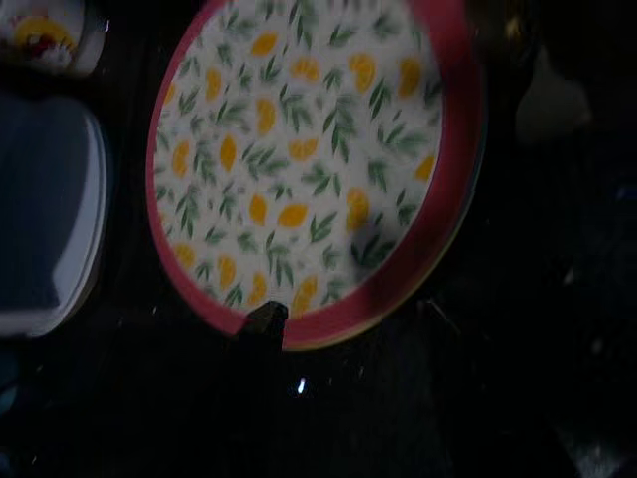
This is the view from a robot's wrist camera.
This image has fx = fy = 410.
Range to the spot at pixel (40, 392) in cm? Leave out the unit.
39.4

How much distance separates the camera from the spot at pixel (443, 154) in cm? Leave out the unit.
15.8

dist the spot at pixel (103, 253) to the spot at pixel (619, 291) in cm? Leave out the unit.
37.0

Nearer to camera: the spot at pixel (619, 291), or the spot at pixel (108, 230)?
spot at pixel (619, 291)

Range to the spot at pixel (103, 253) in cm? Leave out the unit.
35.4

